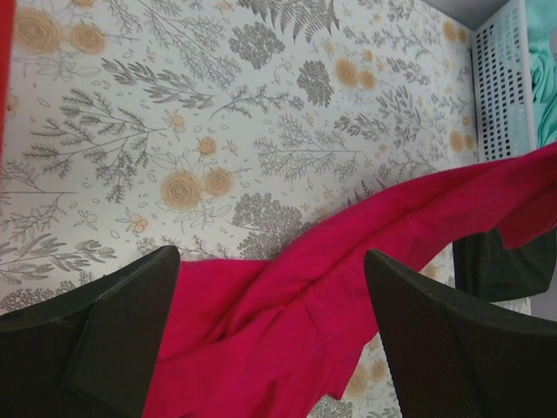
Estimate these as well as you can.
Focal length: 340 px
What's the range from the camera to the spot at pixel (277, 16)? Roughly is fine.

Around 42 cm.

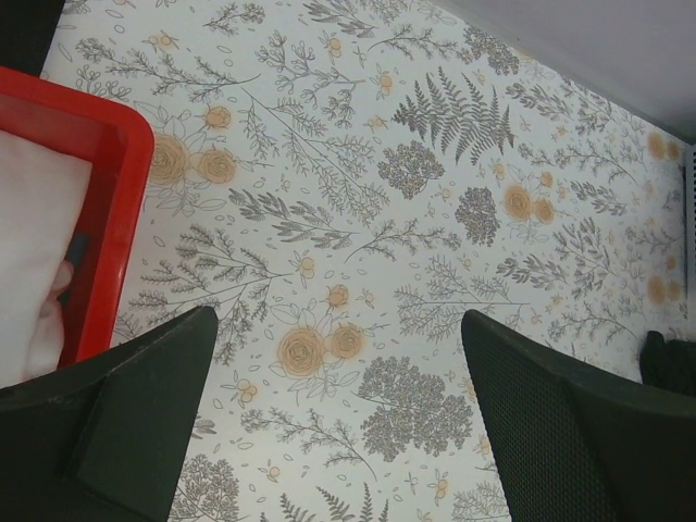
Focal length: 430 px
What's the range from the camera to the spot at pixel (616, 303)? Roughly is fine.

Around 52 cm.

